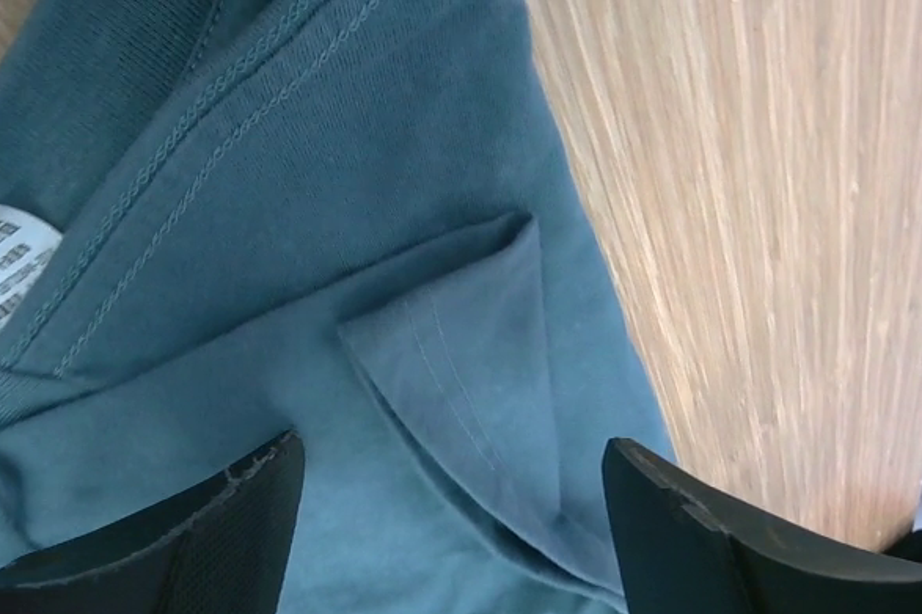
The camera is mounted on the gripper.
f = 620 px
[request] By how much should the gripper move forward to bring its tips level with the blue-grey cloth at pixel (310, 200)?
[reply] 2 centimetres
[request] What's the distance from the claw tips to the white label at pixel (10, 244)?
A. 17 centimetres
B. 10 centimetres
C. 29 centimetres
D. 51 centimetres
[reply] B
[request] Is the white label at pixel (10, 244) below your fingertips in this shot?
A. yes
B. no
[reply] B
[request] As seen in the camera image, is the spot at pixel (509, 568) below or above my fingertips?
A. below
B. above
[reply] A
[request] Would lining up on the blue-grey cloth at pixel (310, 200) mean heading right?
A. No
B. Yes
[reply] A
